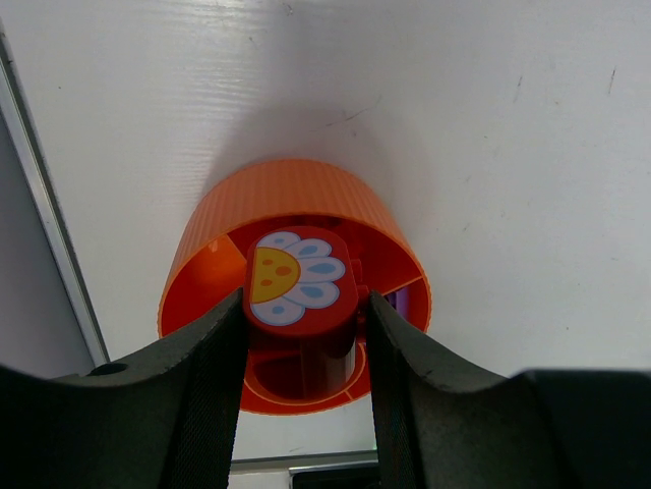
- What's the range from the camera to the spot at pixel [119, 226]?
- About 27.8cm
- Depth to the spot at pixel [430, 344], please.
- About 9.2cm
- At what distance from the camera does the spot at pixel [608, 392] appear?
- About 3.3cm
- How far off is the spot at pixel [383, 242] from whoever took this picture?
- About 23.0cm
- Ranking the spot at pixel [268, 456] and the spot at pixel [264, 43] by distance from the camera, which comes out farther?
- The spot at pixel [268, 456]
- please estimate depth for the spot at pixel [279, 410]
- About 24.4cm
